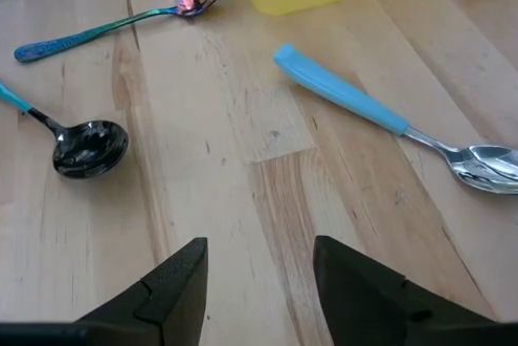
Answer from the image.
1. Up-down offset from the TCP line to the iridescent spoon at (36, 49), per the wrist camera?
7 cm up
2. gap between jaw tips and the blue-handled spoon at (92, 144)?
12 cm
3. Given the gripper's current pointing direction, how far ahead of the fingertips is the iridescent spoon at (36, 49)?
17 cm
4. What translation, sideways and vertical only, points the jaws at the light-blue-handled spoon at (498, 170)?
12 cm to the right; 1 cm up
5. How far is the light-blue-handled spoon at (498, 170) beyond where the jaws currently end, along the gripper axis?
6 cm
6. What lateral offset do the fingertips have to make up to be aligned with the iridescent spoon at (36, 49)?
15 cm to the left
